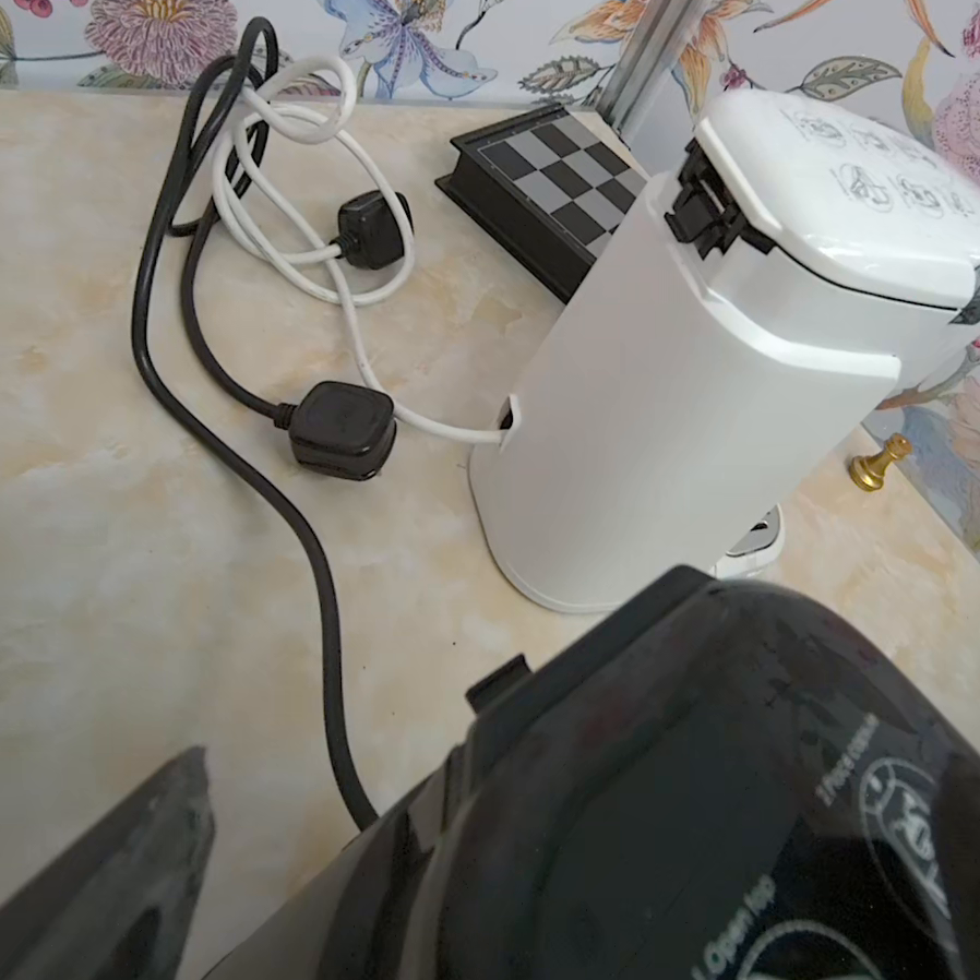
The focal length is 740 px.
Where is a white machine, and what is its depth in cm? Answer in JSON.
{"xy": [807, 271], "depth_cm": 24.9}
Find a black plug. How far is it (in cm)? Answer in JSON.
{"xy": [341, 430], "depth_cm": 34.1}
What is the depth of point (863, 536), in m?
0.54
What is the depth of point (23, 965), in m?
0.06
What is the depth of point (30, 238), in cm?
36.8
